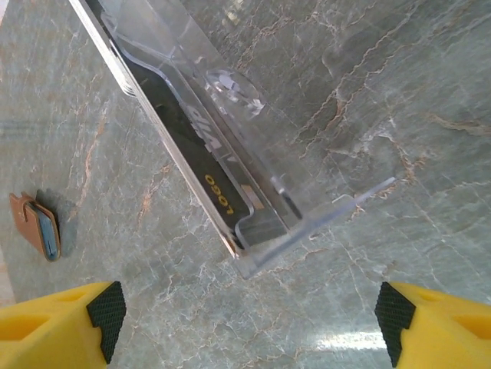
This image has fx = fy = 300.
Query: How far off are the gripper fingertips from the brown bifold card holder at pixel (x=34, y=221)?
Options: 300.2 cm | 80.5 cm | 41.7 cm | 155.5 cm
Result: 41.7 cm
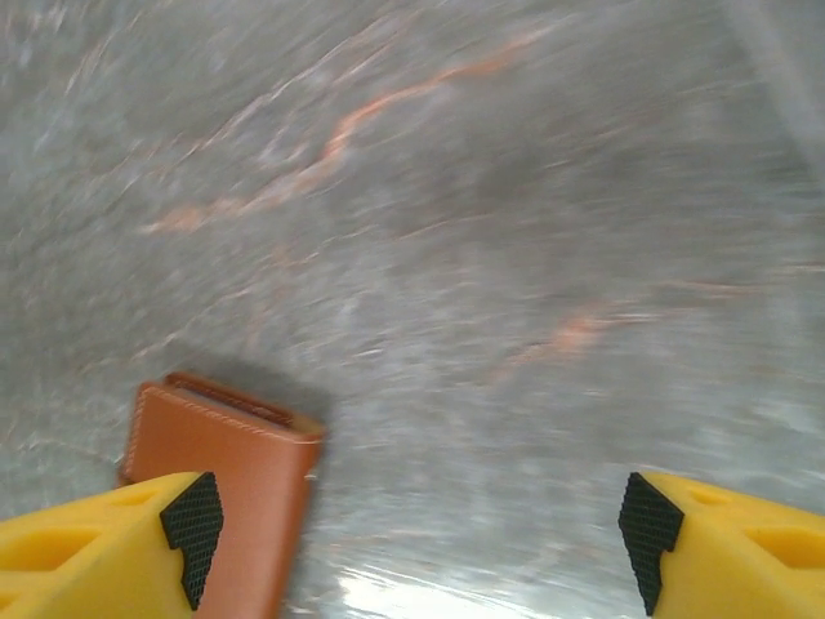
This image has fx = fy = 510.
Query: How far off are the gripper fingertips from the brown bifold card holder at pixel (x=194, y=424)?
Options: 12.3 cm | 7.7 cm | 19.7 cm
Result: 12.3 cm
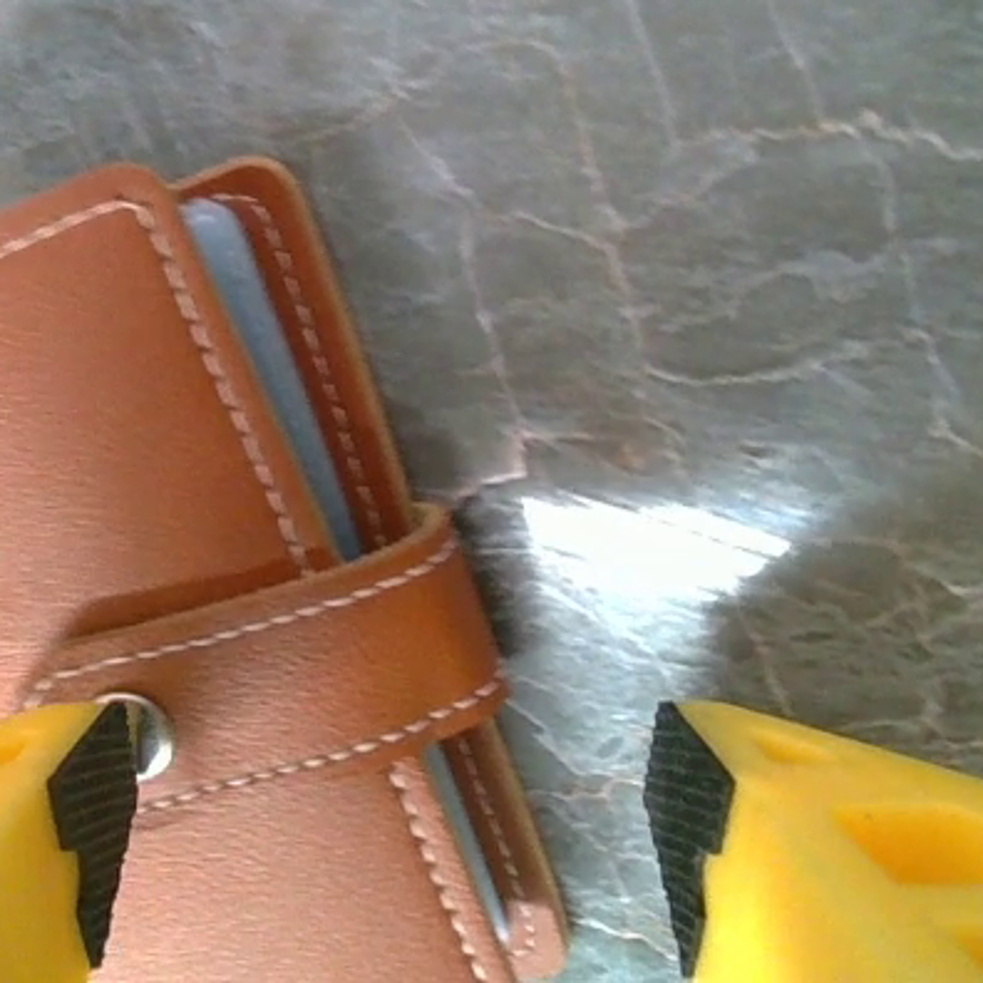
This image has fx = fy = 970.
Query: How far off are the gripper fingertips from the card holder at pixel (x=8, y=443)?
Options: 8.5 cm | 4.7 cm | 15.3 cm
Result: 4.7 cm
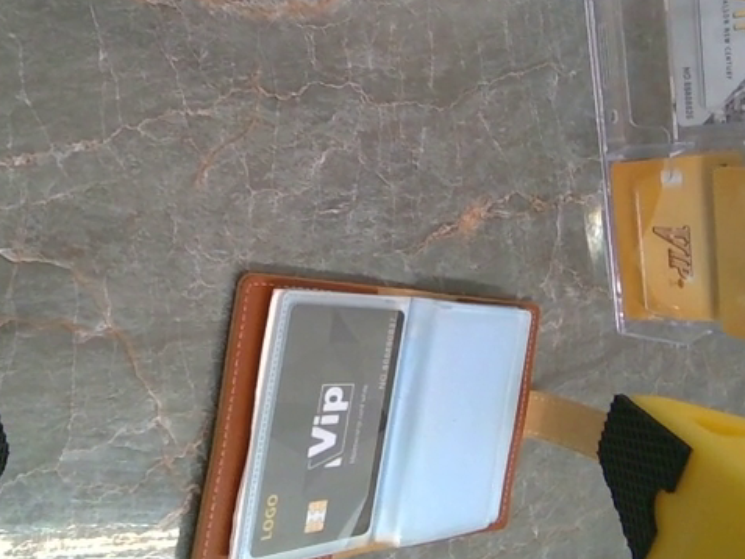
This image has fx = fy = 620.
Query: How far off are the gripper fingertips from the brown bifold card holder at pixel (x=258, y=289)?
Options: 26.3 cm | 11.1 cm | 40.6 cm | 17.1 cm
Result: 11.1 cm
